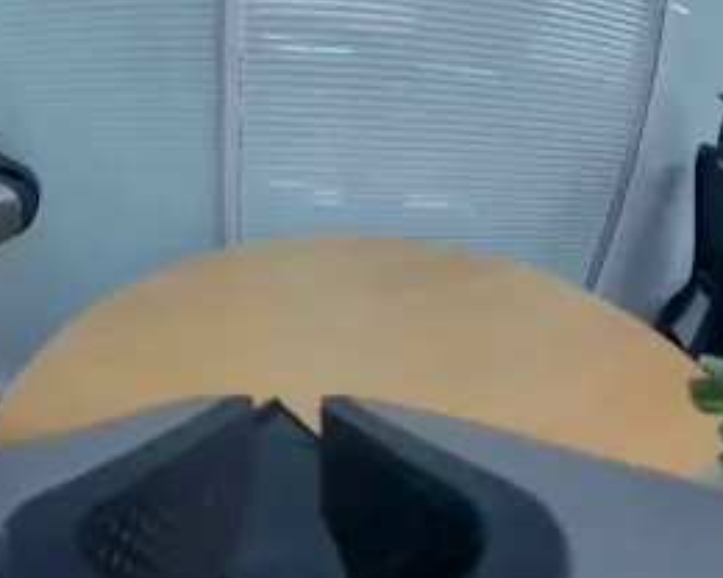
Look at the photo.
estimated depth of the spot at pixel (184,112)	0.80 metres.
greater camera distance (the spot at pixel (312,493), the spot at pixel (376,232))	The spot at pixel (376,232).
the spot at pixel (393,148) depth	0.95 metres.
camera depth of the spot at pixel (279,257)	0.82 metres.
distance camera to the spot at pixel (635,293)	1.41 metres.
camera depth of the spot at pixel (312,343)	0.61 metres.
